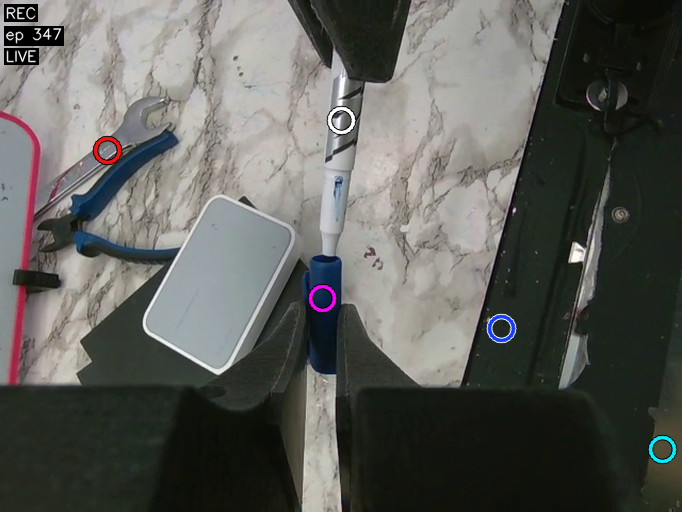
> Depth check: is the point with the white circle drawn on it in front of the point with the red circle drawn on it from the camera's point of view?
Yes.
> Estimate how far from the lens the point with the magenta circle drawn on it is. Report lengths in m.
The depth is 0.139 meters.
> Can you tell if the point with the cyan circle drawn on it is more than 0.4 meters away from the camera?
No.
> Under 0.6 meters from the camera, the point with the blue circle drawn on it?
Yes.
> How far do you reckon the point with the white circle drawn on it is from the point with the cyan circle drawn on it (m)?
Roughly 0.306 meters in a straight line.
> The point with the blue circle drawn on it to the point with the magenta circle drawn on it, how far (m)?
Straight line: 0.210 meters.
